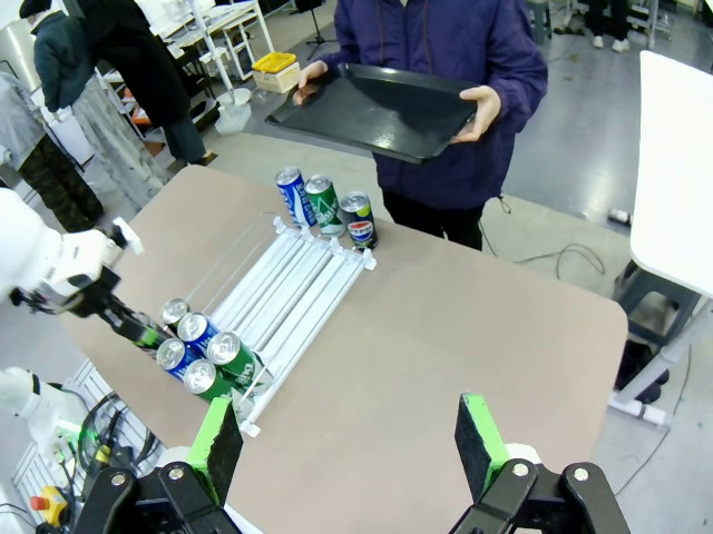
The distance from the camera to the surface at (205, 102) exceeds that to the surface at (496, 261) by 226 cm.
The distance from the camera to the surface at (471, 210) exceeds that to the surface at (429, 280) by 34 cm.
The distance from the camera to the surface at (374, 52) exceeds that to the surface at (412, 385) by 14 cm.
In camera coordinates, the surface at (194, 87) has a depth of 288 cm.
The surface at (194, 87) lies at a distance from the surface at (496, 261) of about 310 cm.
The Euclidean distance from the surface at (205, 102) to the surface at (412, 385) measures 315 cm.
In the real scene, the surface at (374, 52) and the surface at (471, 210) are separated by 49 cm, point to point.
